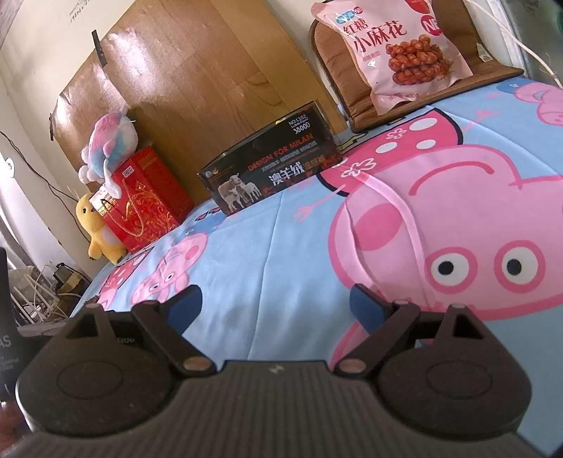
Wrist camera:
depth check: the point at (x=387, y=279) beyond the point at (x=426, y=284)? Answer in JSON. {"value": true}
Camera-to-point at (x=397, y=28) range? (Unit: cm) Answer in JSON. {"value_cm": 29.4}
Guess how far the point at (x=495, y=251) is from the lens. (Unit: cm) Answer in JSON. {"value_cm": 10.9}
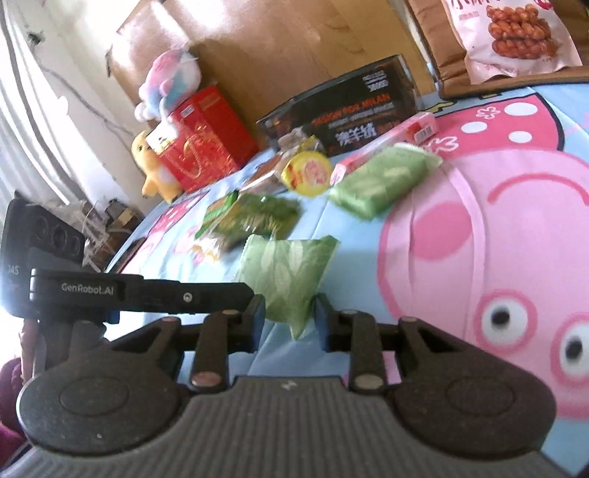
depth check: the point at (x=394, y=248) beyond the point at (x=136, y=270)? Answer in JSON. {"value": false}
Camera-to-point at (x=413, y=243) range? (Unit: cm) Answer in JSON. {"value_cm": 15.3}
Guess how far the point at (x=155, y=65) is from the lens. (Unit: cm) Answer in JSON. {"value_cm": 45.0}
